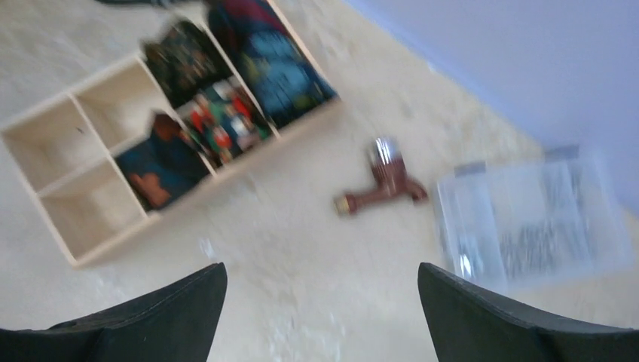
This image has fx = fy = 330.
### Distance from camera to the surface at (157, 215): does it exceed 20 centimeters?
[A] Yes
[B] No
A

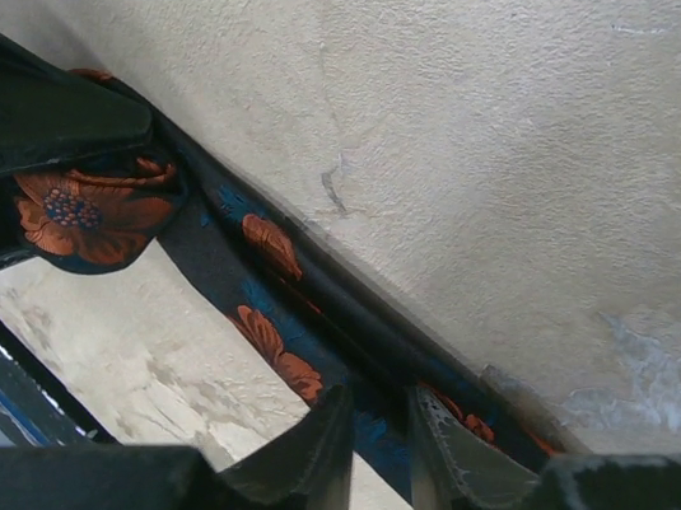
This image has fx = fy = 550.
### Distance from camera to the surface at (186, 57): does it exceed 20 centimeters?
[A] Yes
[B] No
B

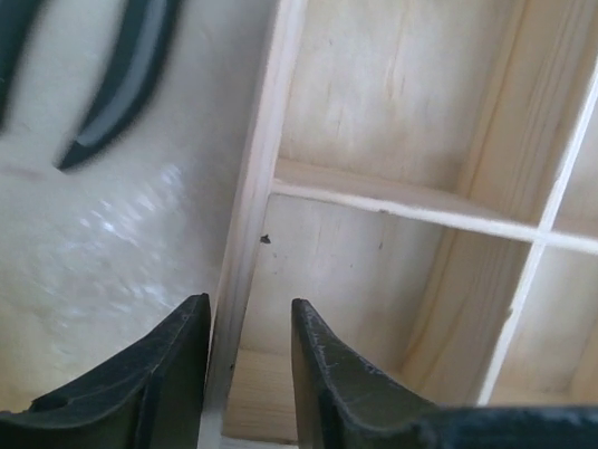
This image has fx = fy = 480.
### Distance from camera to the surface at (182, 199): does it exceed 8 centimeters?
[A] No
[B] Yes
B

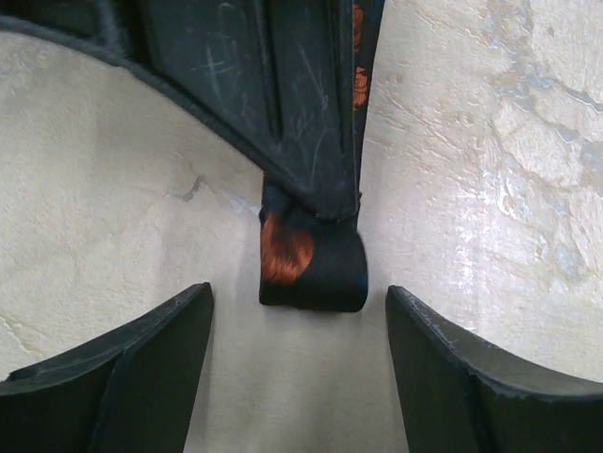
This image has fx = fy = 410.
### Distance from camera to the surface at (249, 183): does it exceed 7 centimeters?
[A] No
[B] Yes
B

